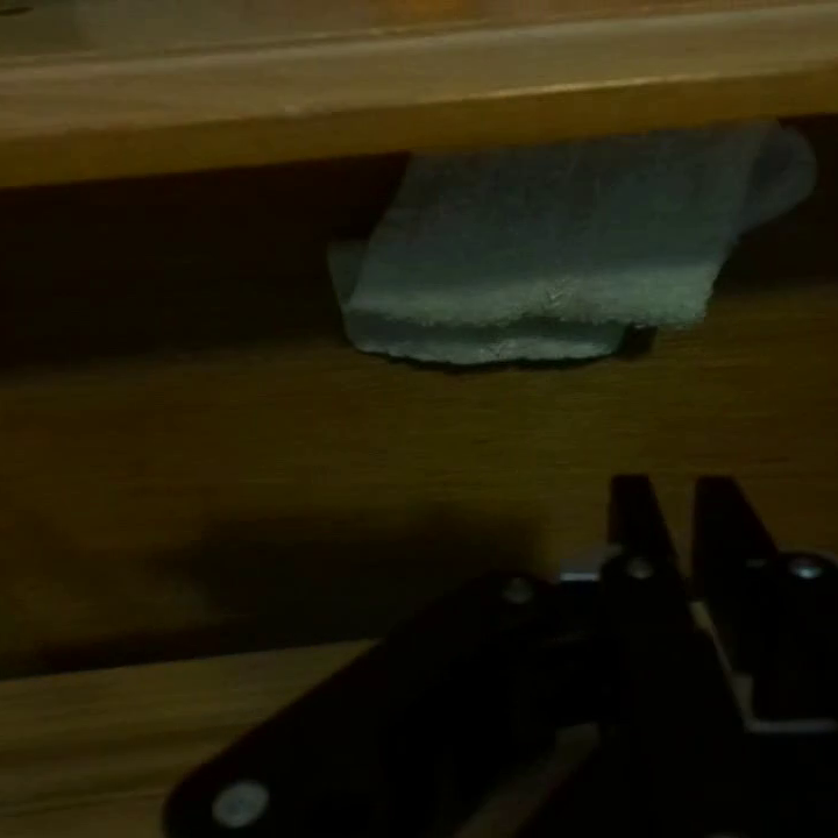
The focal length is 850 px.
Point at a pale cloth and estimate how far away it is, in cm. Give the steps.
Pixel: (552, 243)
Edge pixels: (331, 273), (745, 233)
Apparent size = √((745 − 331)² + (273 − 233)²) = 416 px
Actual size ≈ 15.1 cm
Depth = focal length × actual size ÷ apparent size = 850 × 15.1 ÷ 416 = 30.9 cm
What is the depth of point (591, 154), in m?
0.303
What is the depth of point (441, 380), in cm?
37.2
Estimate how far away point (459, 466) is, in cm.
40.1
